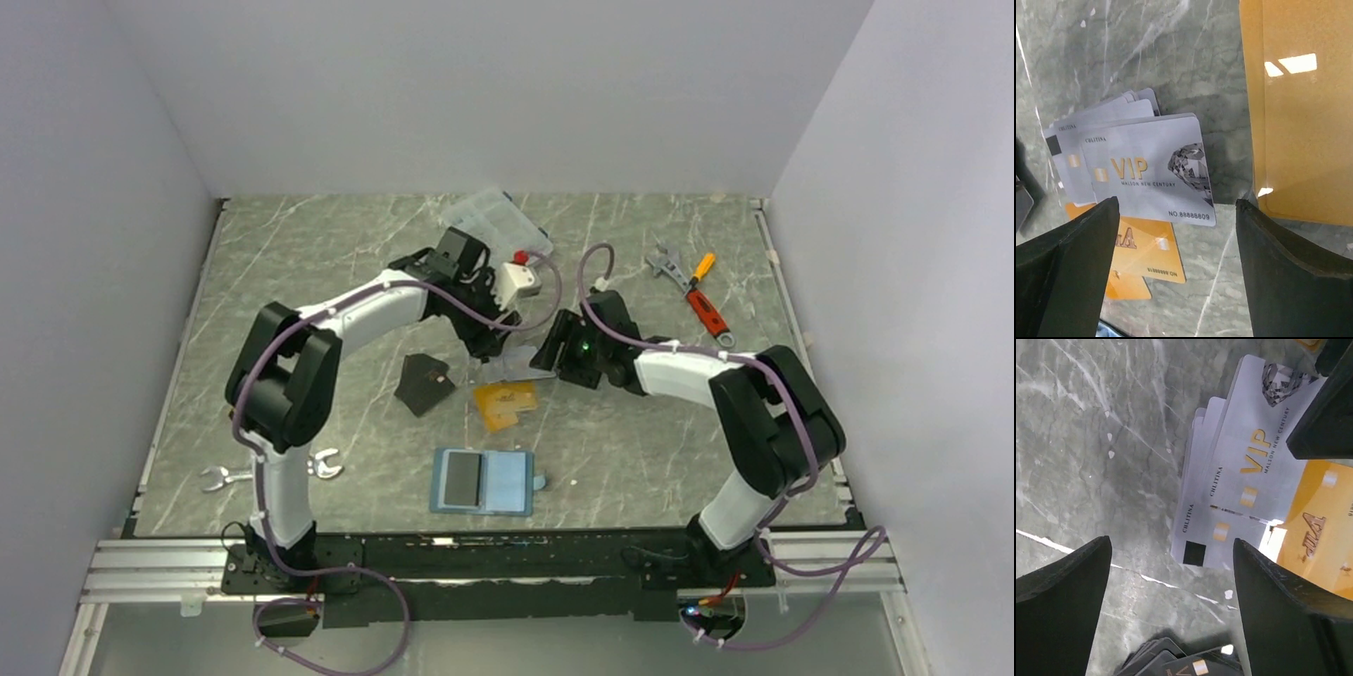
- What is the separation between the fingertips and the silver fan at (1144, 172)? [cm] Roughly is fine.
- 3 cm
